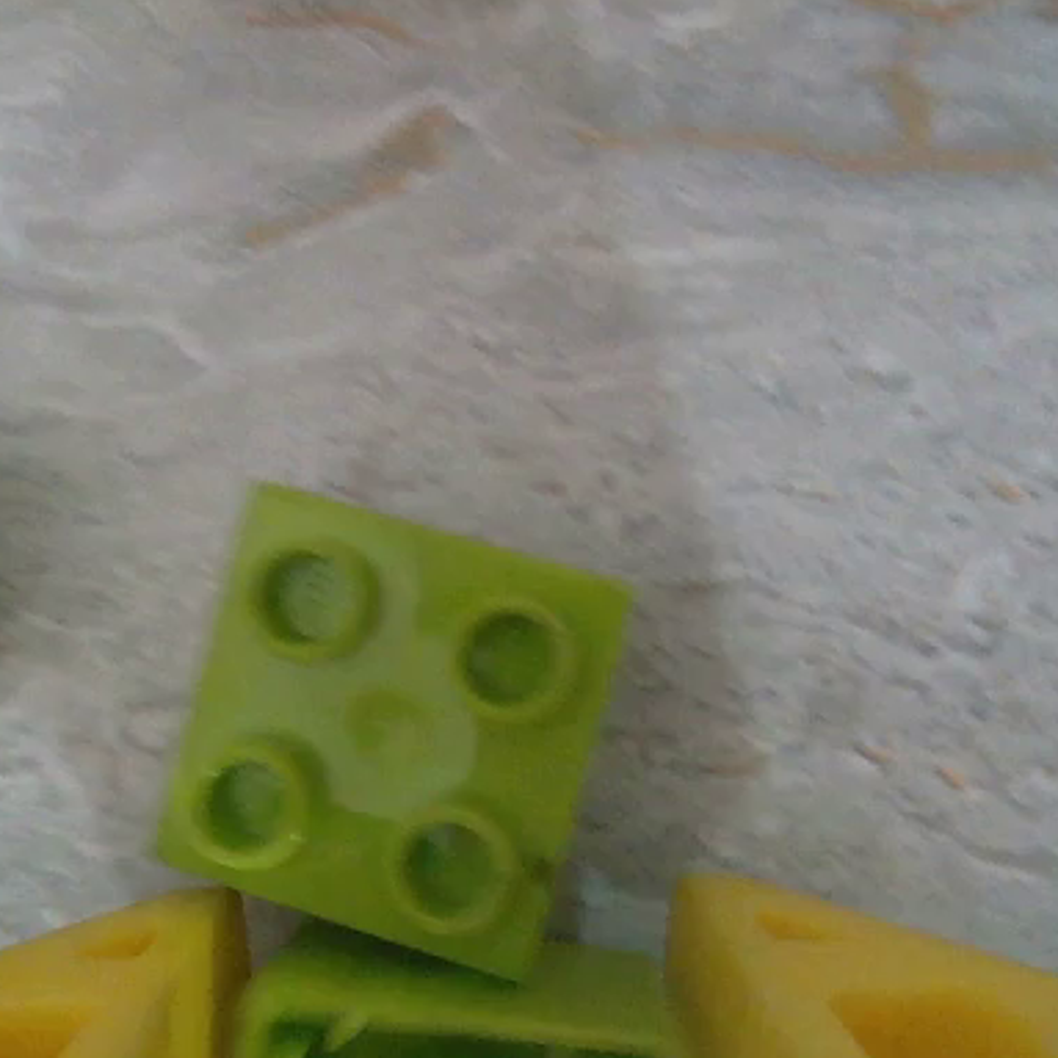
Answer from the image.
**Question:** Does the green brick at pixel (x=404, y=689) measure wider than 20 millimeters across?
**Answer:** yes

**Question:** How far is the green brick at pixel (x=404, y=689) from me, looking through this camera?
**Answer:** 83 millimeters

